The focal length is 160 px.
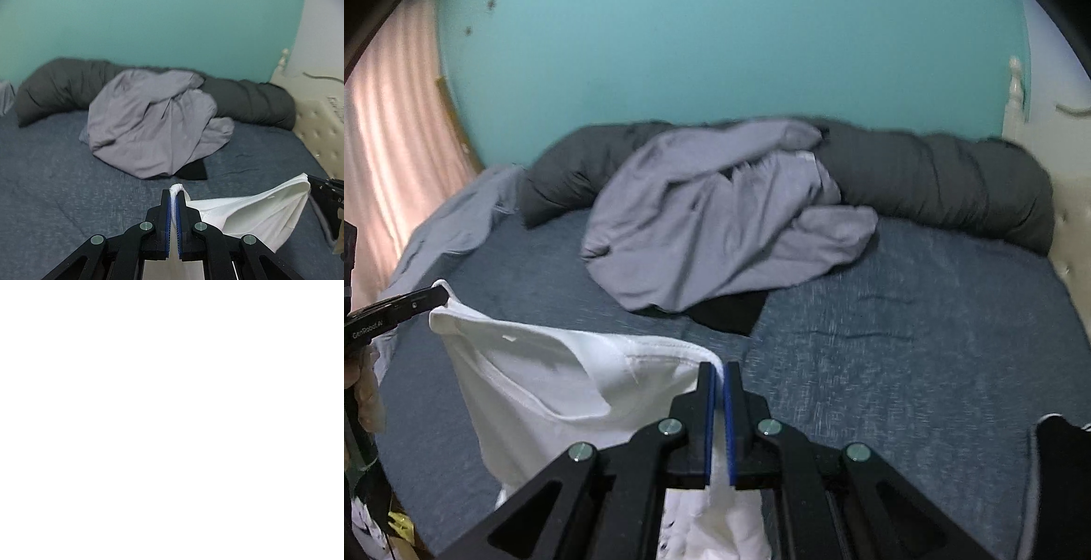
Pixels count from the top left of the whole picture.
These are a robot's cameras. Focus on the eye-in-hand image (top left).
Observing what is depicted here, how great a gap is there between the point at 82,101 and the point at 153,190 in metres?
0.500

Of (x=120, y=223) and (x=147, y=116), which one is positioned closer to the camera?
(x=120, y=223)

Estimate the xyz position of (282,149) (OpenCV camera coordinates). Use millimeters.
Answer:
(668, 43, 800)

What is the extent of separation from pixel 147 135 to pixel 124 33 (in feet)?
1.794

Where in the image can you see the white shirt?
(256,215)

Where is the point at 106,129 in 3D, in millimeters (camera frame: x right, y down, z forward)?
(-215, -35, 491)

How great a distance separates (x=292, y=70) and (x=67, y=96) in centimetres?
138.6

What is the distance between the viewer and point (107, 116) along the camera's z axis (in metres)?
0.509

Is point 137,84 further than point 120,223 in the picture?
Yes

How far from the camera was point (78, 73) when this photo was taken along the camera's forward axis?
618mm

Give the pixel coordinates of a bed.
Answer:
(29,182)

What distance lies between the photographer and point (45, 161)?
0.454 metres

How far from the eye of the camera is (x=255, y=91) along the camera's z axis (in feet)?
2.901

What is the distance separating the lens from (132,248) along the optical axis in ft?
0.199

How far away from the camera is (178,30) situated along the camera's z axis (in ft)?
2.272

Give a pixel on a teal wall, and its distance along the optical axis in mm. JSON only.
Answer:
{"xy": [145, 22], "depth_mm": 624}

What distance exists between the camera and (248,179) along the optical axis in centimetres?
60.9

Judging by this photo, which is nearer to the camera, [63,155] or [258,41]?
[63,155]

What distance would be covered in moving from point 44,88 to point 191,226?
750 millimetres

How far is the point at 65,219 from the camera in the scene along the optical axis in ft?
1.098
